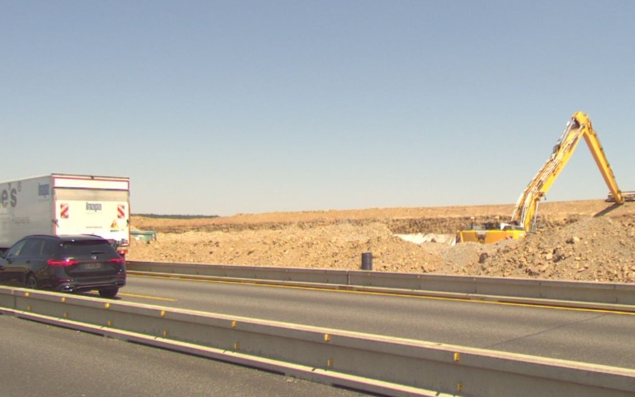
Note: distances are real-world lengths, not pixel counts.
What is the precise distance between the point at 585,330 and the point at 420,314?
3.00 meters

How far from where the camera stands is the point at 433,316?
35.3ft

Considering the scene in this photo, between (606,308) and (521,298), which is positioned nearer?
(606,308)

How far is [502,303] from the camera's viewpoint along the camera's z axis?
40.7ft

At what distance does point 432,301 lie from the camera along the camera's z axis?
13120 mm

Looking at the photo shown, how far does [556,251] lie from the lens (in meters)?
17.6

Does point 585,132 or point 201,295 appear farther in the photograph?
point 585,132

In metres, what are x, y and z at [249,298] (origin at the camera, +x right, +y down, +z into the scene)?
(-1.52, 2.25, 14.71)

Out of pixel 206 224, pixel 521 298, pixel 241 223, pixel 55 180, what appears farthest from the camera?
pixel 206 224

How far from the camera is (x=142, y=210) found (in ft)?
71.1

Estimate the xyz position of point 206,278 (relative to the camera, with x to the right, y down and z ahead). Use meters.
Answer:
(-3.43, 2.45, 20.17)

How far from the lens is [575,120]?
3422 centimetres

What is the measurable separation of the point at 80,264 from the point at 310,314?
4.82 m

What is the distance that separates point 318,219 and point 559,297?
48445 millimetres

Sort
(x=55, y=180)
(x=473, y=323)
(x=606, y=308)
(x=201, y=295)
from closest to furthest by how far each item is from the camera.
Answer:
(x=473, y=323)
(x=606, y=308)
(x=201, y=295)
(x=55, y=180)

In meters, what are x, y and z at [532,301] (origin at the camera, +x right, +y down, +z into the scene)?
(4.21, 1.94, 11.92)

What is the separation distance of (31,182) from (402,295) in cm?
1410

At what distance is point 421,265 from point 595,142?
20123 millimetres

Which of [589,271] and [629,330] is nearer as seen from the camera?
[629,330]

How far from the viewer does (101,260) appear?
13110 millimetres

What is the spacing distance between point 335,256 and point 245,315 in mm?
12990

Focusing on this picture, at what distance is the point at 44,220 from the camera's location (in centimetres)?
2129

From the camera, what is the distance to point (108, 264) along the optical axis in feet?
43.0
